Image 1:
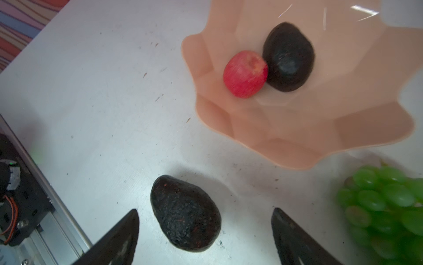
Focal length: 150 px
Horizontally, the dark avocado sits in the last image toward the right.
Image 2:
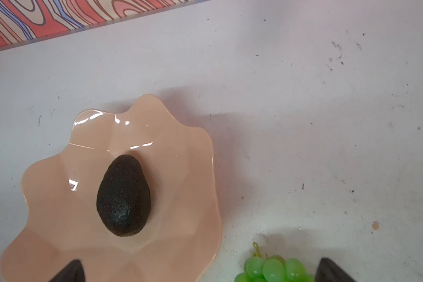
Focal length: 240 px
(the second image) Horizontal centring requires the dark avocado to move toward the right.
